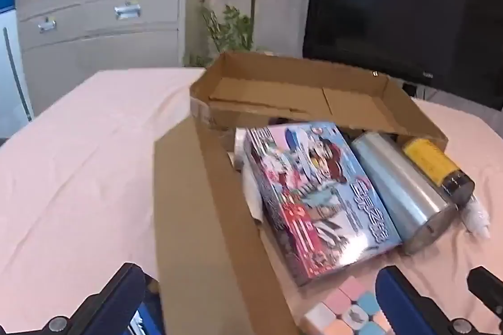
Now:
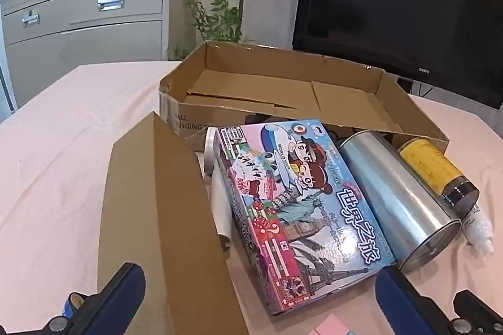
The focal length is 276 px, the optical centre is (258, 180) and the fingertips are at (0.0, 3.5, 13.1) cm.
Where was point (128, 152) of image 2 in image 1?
[172, 150]
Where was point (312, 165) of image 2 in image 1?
[329, 160]
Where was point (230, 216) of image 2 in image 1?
[260, 203]
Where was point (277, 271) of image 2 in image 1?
[304, 246]
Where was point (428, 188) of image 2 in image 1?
[429, 180]
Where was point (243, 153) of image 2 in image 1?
[272, 150]
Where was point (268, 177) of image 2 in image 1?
[293, 170]
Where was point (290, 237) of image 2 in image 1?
[314, 219]
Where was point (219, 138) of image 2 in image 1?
[250, 137]
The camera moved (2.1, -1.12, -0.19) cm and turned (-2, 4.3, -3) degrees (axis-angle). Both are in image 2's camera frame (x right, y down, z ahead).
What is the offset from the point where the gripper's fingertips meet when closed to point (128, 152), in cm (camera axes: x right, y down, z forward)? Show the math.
Match in image 1: (172, 150)
Lens distortion: too large to triangulate
Estimated depth ≈ 25.0 cm
Right of the camera ≈ -12.8 cm
Down from the camera ≈ -2.8 cm
From the fingertips = (right, down, depth) - fingertips = (-12.8, -2.8, 25.0) - (0.0, 3.5, 13.1) = (-12.8, -6.3, 11.9) cm
Between the fingers? no
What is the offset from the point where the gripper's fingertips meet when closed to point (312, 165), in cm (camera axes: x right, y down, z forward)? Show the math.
Match in image 1: (329, 160)
Lens distortion: too large to triangulate
Estimated depth ≈ 27.1 cm
Right of the camera ≈ 5.5 cm
Down from the camera ≈ -1.5 cm
From the fingertips = (right, down, depth) - fingertips = (5.5, -1.5, 27.1) - (0.0, 3.5, 13.1) = (5.5, -5.0, 14.0) cm
Between the fingers? no
